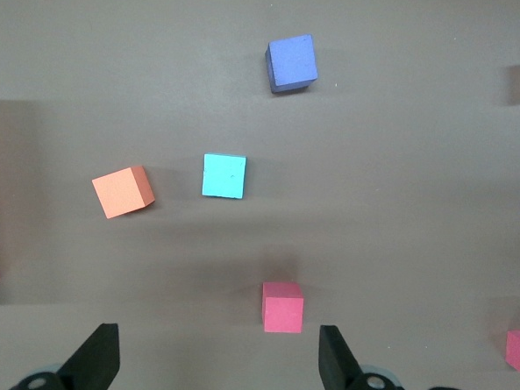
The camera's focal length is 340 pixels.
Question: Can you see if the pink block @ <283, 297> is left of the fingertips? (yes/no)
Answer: No.

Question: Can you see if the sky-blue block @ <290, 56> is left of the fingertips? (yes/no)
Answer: No.

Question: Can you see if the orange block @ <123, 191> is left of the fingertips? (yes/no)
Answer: Yes.

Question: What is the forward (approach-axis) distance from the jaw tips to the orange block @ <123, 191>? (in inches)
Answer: Approx. 12.7 inches.

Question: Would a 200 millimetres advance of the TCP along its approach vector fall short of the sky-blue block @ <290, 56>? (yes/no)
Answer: Yes.

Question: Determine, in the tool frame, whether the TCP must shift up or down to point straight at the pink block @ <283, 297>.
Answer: Down.

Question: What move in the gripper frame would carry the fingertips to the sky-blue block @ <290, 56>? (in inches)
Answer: Right: 3.0 inches; up: 9.3 inches; forward: 12.3 inches.

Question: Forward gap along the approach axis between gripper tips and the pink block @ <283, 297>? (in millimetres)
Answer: Approx. 348 millimetres.

